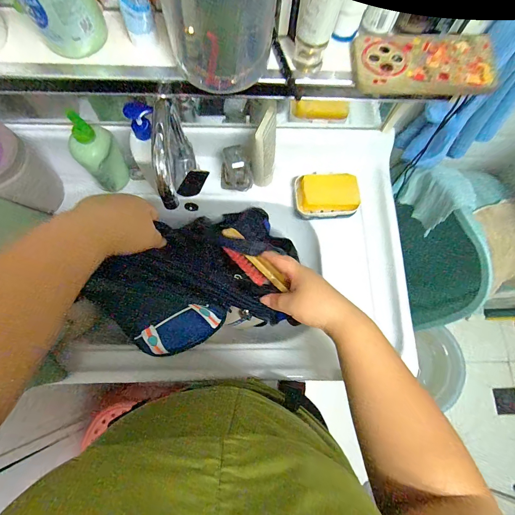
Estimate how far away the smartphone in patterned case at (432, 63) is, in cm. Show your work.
Endpoints: (351, 66), (495, 66)
Real size ≈ 17.1 cm
Apparent size = 495 − 351 = 144 px
Focal length ≈ 300 px
Depth = focal length × real size ÷ apparent size = 300 × 17.1 ÷ 144 = 35.6 cm
